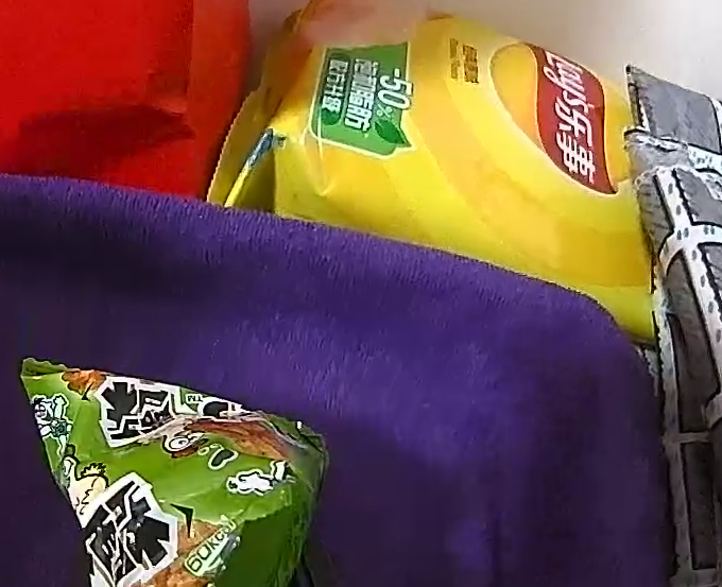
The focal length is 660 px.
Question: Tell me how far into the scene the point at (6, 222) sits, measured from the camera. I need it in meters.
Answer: 0.16

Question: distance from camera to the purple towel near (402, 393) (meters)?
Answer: 0.16

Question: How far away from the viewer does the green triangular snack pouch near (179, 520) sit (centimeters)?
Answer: 8

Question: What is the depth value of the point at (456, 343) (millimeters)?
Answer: 163

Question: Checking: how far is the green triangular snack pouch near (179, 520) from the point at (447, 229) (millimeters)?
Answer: 116

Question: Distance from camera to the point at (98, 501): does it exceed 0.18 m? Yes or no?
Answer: No

